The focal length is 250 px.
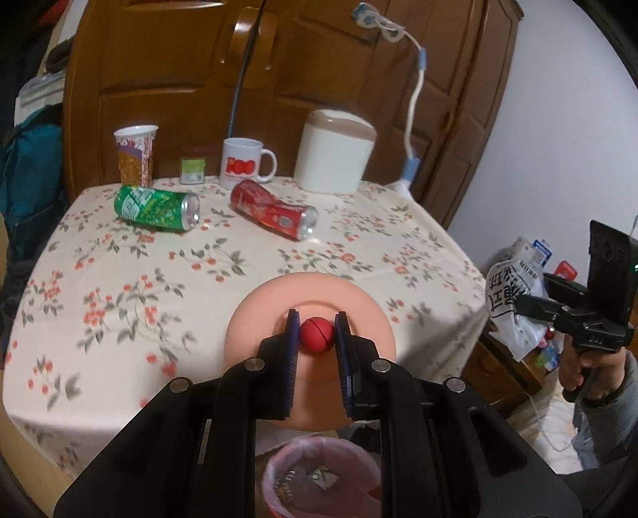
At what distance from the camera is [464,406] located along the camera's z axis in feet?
0.175

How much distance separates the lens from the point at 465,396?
0.188 ft

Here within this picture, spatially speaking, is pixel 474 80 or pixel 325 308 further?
pixel 474 80

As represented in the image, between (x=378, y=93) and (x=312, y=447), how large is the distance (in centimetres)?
99.7

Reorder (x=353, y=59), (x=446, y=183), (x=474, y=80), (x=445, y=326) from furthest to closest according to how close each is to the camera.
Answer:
(x=446, y=183)
(x=474, y=80)
(x=353, y=59)
(x=445, y=326)

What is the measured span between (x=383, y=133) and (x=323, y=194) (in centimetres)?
33.2

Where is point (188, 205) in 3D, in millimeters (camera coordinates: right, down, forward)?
(-187, -82, 321)

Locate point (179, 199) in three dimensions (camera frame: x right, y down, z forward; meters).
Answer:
(-0.203, -0.092, 0.317)

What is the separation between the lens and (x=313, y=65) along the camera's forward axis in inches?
18.52

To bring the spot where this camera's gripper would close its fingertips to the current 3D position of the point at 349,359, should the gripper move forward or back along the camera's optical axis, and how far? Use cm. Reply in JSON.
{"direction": "back", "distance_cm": 4.9}

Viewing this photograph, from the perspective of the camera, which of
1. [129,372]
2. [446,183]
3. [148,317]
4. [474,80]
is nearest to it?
[129,372]

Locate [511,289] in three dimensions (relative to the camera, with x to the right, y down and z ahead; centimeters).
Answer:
(17.4, 2.5, 16.6)

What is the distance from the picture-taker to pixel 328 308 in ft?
0.435

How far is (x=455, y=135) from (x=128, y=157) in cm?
111.3

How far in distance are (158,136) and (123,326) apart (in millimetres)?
458

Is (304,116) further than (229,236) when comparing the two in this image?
Yes

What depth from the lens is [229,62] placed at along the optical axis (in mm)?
388

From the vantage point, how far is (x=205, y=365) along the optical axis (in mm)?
198

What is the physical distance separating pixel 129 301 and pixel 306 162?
1.565ft

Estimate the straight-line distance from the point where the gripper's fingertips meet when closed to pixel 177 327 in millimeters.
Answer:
171

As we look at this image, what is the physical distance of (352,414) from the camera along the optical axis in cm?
6.3

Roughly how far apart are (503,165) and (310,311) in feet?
4.771

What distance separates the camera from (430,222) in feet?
1.854

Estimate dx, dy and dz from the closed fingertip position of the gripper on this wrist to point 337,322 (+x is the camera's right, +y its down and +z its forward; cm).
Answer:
(1.0, -0.6, -1.9)

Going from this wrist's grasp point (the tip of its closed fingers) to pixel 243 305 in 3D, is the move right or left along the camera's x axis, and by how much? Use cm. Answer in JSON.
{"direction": "left", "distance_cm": 4.1}

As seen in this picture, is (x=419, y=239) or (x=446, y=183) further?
(x=446, y=183)

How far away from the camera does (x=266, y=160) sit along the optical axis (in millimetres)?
548
